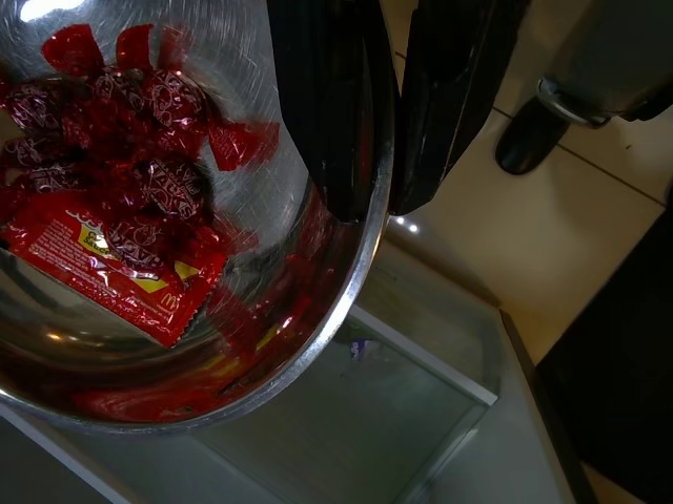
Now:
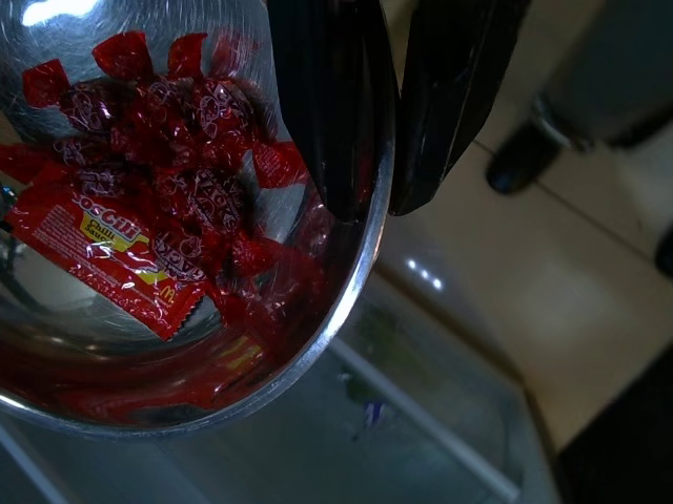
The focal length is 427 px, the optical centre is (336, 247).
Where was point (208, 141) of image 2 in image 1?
moved
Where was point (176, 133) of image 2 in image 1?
moved
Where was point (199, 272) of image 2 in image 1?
moved
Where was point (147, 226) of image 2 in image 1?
moved
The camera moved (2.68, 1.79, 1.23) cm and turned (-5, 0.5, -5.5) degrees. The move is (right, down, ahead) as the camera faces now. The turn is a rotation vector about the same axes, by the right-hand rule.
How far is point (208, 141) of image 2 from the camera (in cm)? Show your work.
Match in image 1: it moved, so can't triangulate
Depth by eye: about 13.7 cm
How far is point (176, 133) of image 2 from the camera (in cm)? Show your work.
Match in image 1: it moved, so can't triangulate
Depth by eye: about 14.0 cm
